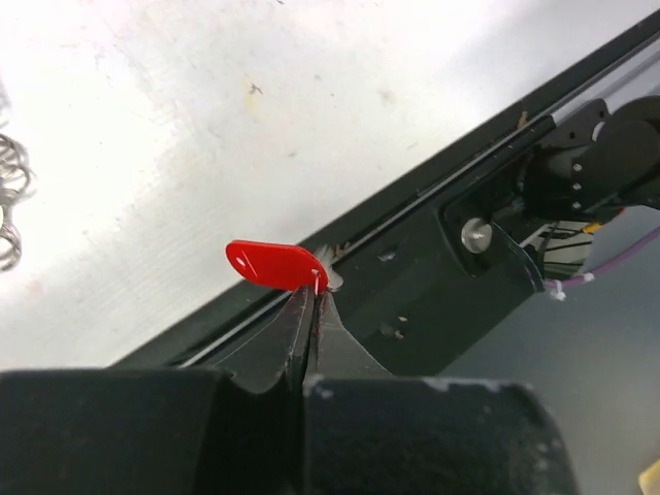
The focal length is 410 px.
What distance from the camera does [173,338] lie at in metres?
0.277

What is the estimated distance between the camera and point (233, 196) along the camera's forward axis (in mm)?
279

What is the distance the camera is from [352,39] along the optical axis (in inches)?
11.50

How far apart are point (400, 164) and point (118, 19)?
21.1cm

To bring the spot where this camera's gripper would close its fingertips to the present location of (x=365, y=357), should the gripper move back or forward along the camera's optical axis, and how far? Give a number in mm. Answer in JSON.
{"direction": "back", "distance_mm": 63}

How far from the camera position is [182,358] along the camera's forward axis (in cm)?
28.0

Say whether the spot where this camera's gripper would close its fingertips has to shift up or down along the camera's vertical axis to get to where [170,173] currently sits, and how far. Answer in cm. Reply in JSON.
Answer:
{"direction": "up", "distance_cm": 6.8}

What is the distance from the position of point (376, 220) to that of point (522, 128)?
162 mm

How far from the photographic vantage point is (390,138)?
0.312m

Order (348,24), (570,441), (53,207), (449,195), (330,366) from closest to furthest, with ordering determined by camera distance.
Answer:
(330,366) → (53,207) → (348,24) → (449,195) → (570,441)

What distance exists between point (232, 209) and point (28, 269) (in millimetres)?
129

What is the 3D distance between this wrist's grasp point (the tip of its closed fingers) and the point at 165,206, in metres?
0.161

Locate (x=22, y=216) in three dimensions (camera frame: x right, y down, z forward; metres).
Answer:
(-0.183, -0.022, 0.240)

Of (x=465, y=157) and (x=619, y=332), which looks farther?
(x=619, y=332)

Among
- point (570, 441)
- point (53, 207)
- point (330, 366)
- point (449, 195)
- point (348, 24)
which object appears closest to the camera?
point (330, 366)

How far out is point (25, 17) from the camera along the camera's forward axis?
229mm

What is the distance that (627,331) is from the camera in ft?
1.404

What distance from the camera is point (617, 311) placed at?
0.420 m

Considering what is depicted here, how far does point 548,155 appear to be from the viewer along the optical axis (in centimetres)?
32.4

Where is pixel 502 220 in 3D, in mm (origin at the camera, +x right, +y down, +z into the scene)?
(148, -27, 343)

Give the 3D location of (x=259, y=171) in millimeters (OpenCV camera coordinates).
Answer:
(-48, -56, 282)

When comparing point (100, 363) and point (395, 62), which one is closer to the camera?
point (100, 363)

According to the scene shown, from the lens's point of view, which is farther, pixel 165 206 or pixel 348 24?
pixel 348 24

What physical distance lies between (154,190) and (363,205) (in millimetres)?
149

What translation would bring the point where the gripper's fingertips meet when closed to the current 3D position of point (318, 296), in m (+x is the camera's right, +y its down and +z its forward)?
(0.002, -0.002, -0.014)

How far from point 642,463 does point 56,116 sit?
65.6 cm
